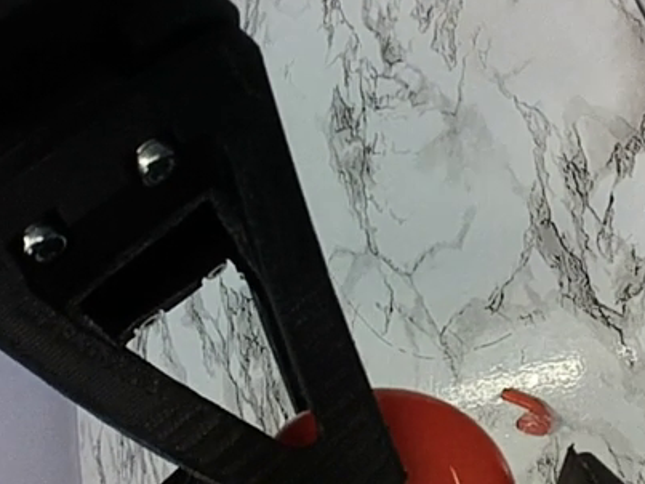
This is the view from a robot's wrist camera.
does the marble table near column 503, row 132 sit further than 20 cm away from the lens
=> yep
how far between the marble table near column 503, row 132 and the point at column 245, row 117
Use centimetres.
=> about 23.5 cm
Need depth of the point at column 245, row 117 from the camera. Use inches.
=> about 3.2 in
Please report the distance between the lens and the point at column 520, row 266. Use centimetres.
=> about 26.5 cm
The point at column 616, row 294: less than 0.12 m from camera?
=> nope
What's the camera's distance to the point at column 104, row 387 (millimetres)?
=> about 70 mm
